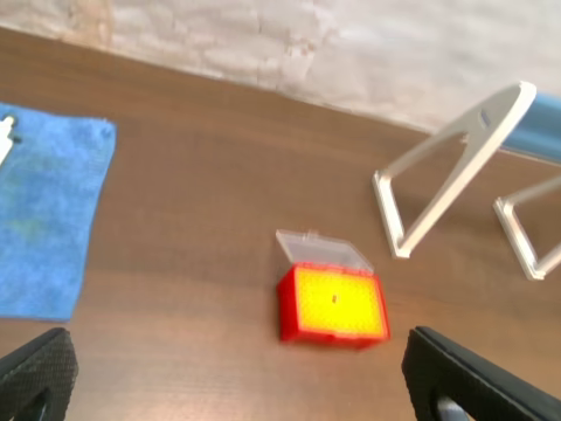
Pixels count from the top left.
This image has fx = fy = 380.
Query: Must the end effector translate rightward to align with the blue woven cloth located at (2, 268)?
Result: No
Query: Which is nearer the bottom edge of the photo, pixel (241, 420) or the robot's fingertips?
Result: Pixel (241, 420)
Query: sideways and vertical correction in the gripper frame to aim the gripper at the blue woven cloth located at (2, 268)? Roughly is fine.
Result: Left by 27 centimetres, down by 17 centimetres
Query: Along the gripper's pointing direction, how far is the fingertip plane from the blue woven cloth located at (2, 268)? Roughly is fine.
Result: ~26 centimetres
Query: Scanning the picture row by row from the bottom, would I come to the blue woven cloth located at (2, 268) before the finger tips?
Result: No
